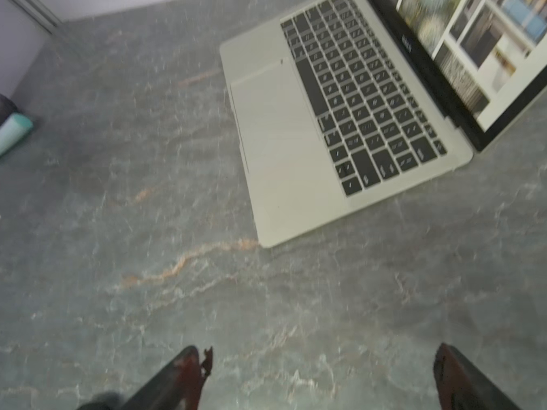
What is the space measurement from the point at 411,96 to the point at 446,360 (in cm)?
25.2

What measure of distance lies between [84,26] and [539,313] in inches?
33.11

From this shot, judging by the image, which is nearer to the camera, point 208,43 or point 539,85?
point 539,85

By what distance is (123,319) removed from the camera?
1.022 ft

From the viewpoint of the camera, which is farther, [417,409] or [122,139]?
[122,139]

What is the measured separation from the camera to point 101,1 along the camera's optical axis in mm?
630

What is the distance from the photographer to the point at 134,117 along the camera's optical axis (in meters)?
0.442

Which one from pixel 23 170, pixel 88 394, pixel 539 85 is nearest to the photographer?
pixel 539 85

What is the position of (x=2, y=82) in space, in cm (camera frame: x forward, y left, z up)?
(63.4, 52.1, 22.2)

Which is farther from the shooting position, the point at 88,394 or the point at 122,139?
the point at 122,139

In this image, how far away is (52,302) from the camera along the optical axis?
36.1cm

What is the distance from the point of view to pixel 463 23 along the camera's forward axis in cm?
22.0

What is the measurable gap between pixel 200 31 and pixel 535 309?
0.539 meters

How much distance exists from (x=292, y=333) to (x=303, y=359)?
0.070ft

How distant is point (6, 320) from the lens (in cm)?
37.8

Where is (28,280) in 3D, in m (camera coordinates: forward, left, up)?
(0.391, 0.297, -0.088)

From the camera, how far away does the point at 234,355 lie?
249 mm

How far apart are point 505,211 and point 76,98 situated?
637mm

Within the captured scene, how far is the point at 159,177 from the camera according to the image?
373 millimetres

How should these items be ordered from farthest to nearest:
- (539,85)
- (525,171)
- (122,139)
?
(122,139)
(525,171)
(539,85)

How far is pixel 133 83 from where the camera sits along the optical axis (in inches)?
18.87

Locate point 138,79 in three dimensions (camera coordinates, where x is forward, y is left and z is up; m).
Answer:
(0.477, 0.208, 0.185)

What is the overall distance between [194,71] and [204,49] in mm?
42
